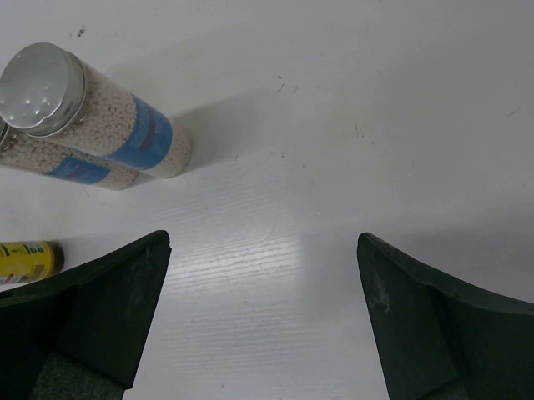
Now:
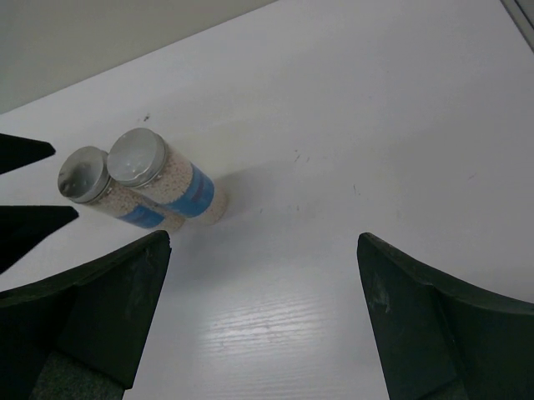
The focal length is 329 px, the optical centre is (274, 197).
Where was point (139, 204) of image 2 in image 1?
[68, 156]
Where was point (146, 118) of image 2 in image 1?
[81, 33]
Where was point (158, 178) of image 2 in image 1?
[81, 122]
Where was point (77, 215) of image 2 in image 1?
out of view
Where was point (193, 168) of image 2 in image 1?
[138, 104]
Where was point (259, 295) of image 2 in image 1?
[236, 264]
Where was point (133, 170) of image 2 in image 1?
[35, 111]
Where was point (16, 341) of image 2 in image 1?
on the gripper
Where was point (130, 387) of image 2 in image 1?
on the gripper
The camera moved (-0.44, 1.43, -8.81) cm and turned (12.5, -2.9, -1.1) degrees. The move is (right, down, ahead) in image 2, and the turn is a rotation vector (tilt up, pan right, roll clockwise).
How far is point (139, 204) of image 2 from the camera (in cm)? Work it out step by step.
Match in image 1: (68, 156)
Lens distortion: small
With the camera's turn undone = (68, 156) rotated by (-12.5, 2.9, 1.1) degrees = (91, 225)
Parallax in x = 91 - 139 = -48 px
Pixels from centre = 91 - 274 = -183 px
Depth = (focal length * move right - pixels from centre * move ahead) / parallax = (329 * (-0.44) - (-183) * (-8.81)) / (-48) = (-144.76 - 1612.23) / (-48) = -1756.99 / (-48) = 36.6 cm
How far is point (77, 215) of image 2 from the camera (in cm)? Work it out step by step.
Match in image 1: out of view, so can't triangulate
Depth by eye ~ 27.9 cm
